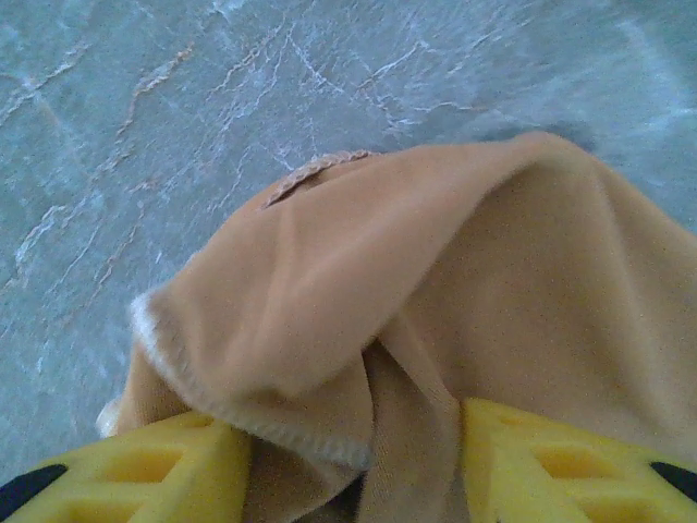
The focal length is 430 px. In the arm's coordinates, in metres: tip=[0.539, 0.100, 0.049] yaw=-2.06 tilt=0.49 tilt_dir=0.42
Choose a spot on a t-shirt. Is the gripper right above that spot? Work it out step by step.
T-shirt: at (436, 283)
Spot straight below the gripper: (354, 418)
Gap right in the image: about 0.015 m
Gap up in the image: about 0.029 m
Image right, in the arm's axes = (cos(yaw), sin(yaw)) = (cos(-2.06), sin(-2.06)) = (-0.470, -0.883)
Image up, in the arm's axes = (-sin(yaw), cos(yaw)) = (0.883, -0.470)
Move = gap right * image right + gap up * image up = 0.015 * (-0.470, -0.883) + 0.029 * (0.883, -0.470) = (0.019, -0.027) m
New position = tip + move = (0.539, 0.100) + (0.019, -0.027) = (0.558, 0.073) m
Length of the move = sqrt(0.019^2 + (-0.027)^2) = 0.033 m
Lined up (within 0.02 m)? 0.033 >= 0.02, so no
